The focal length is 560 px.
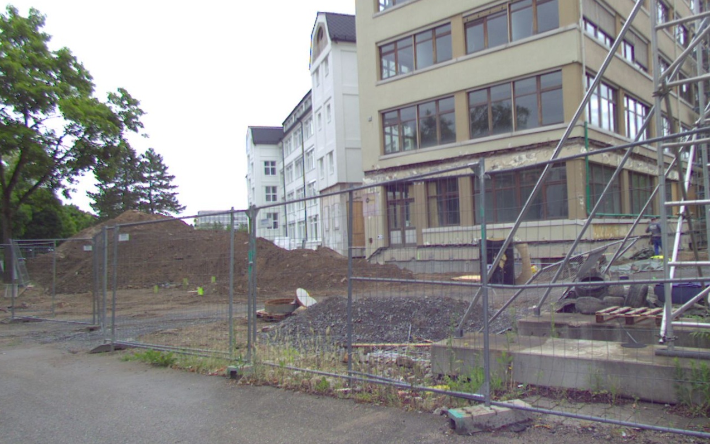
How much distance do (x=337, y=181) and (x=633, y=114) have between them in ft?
72.6

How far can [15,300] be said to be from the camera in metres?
21.6

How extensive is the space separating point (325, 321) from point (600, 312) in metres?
4.64

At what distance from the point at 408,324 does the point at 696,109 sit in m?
39.4

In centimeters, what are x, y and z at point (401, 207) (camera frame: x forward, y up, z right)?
(3117, 78, 267)

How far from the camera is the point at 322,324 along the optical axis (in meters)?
9.82

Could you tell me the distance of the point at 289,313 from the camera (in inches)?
430

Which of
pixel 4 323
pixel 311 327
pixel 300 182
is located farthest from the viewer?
pixel 300 182

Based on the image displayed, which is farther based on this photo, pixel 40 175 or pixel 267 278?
pixel 40 175

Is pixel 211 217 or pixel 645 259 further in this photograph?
pixel 645 259

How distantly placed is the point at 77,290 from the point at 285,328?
17.4 meters

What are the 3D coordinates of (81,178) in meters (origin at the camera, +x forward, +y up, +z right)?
(23.66, 1.69, -10.99)

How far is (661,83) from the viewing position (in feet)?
14.8

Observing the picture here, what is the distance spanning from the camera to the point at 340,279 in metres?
20.1

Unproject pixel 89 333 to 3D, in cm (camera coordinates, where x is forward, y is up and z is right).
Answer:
(1218, -227, -553)

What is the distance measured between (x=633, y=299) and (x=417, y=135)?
76.5ft

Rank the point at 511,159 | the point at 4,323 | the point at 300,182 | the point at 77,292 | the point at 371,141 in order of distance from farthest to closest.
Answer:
the point at 300,182, the point at 371,141, the point at 511,159, the point at 77,292, the point at 4,323

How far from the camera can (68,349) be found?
1030cm

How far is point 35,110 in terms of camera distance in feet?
76.5

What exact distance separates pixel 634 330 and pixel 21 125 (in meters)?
23.9

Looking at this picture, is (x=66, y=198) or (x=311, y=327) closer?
(x=311, y=327)

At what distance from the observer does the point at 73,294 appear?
23617 millimetres

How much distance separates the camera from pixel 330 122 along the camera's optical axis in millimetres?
46015
